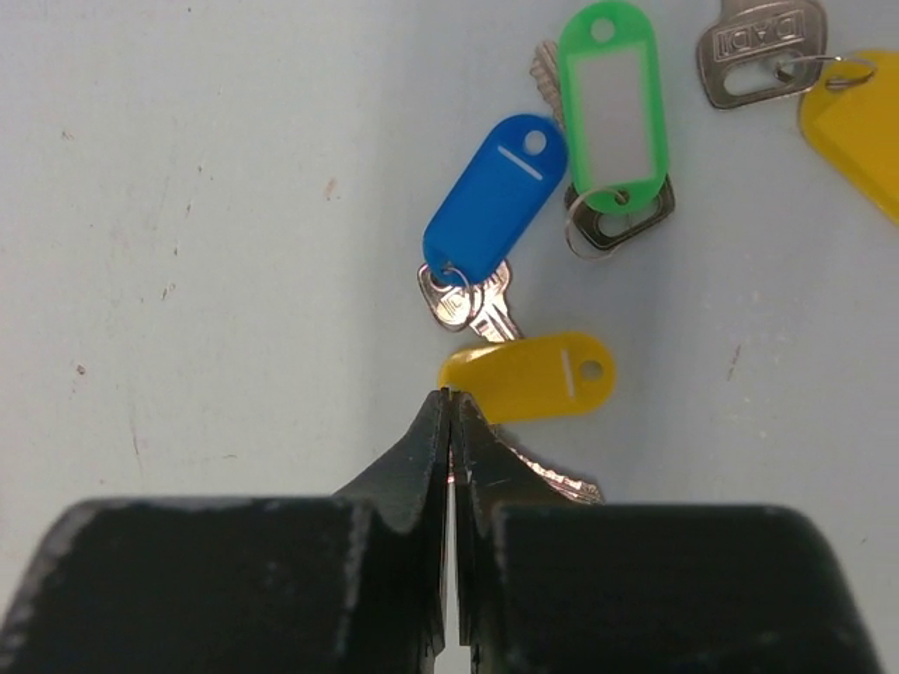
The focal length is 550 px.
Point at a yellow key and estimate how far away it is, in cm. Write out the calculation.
Position in the image: (556, 375)
Edges: (522, 341), (531, 419)
Apparent size = sqrt((531 - 522)^2 + (419 - 341)^2) = 79 px
Physical size: about 2.2 cm
Distance = focal length * physical size / apparent size = 550 * 2.2 / 79 = 15.3 cm
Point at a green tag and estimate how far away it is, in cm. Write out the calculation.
Position in the image: (610, 77)
Edges: (565, 113), (662, 102)
Apparent size = sqrt((662 - 565)^2 + (113 - 102)^2) = 98 px
Physical size: about 2.3 cm
Distance = focal length * physical size / apparent size = 550 * 2.3 / 98 = 12.9 cm
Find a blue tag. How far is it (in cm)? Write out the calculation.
Position in the image: (516, 169)
Edges: (439, 279), (550, 121)
Apparent size = sqrt((550 - 439)^2 + (279 - 121)^2) = 193 px
Physical size: about 5.0 cm
Distance = focal length * physical size / apparent size = 550 * 5.0 / 193 = 14.2 cm
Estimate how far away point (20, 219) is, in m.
0.21
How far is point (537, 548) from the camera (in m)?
0.03
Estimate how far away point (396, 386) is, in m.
0.17
